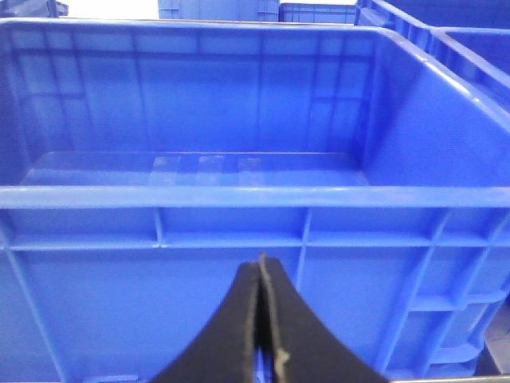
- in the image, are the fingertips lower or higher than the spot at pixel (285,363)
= higher
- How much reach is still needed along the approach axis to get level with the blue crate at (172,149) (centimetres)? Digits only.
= 37.4
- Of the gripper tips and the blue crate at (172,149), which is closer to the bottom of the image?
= the gripper tips
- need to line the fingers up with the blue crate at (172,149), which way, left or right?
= left
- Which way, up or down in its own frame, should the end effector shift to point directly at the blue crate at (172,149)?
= down
